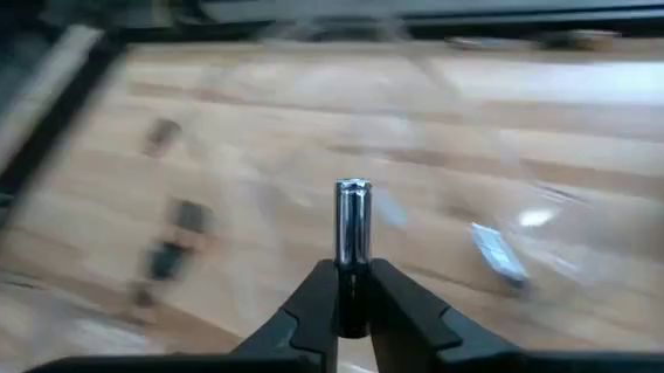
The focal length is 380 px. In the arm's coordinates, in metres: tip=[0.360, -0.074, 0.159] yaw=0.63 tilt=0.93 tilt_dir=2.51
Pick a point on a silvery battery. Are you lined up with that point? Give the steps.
Silvery battery: pixel (351, 222)
Going straight down, the gripper lands at: (354, 275)
Offset right in the picture ≈ 0.004 m
Offset up in the picture ≈ 0.009 m
Picture right, in the arm's axes = (cos(yaw), sin(yaw)) = (cos(0.63), sin(0.63)) = (0.808, 0.589)
Picture up, in the arm's axes = (-sin(yaw), cos(yaw)) = (-0.589, 0.808)
Move = offset right * picture right + offset up * picture up = 0.004 * (0.808, 0.589) + 0.009 * (-0.589, 0.808) = (-0.002, 0.010) m
New position = tip + move = (0.360, -0.074) + (-0.002, 0.010) = (0.358, -0.064) m
Distance to move = sqrt((-0.002)^2 + 0.010^2) = 0.010 m
Lined up (within 0.02 m)? 0.010 < 0.02, so yes
